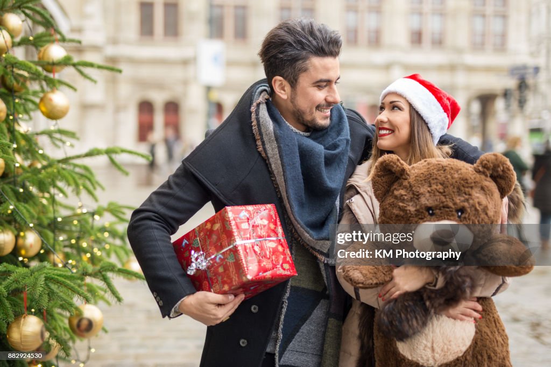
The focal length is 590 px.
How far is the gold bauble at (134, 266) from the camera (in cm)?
393.6
